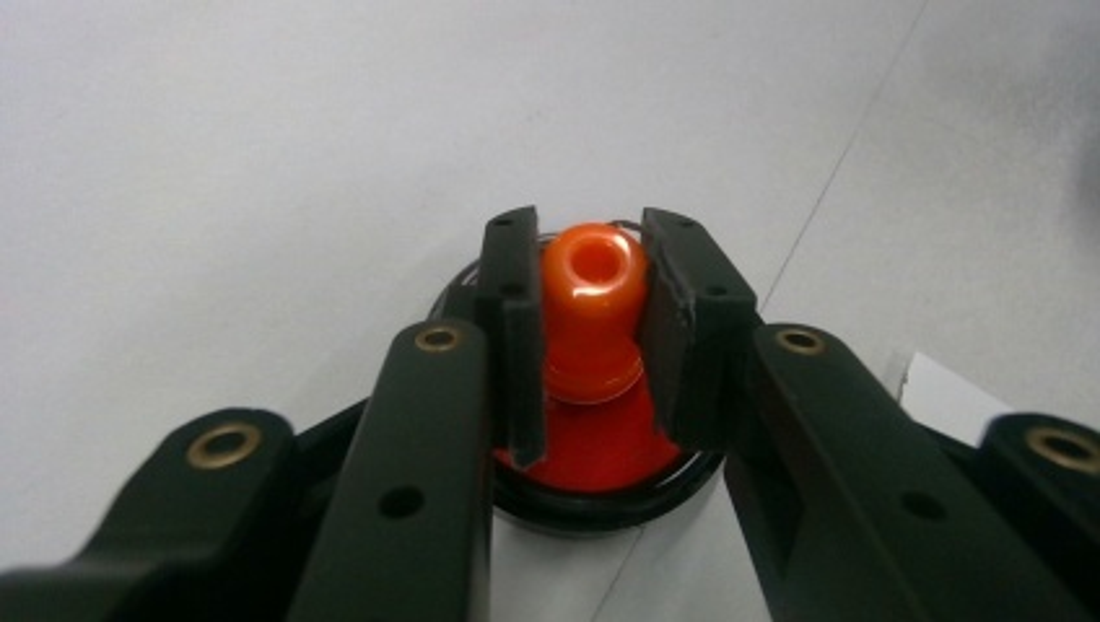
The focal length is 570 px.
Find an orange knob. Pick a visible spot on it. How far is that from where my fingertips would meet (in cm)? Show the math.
Where the fingertips would meet: at (575, 286), depth ≈ 10.8 cm
Orange knob: at (592, 257), depth ≈ 9.9 cm
Forward = object depth - fingertip depth = 9.9 - 10.8 = -0.9 cm
Right of the fingertips ≈ 0.3 cm
Down from the fingertips ≈ -0.5 cm
Distance = √(forward² + right² + down²) = √((-0.9)² + 0.3² + (-0.5)²) = 1.1 cm
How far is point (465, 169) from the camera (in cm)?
16.1
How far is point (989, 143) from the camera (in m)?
0.186
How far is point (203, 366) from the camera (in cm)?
12.5
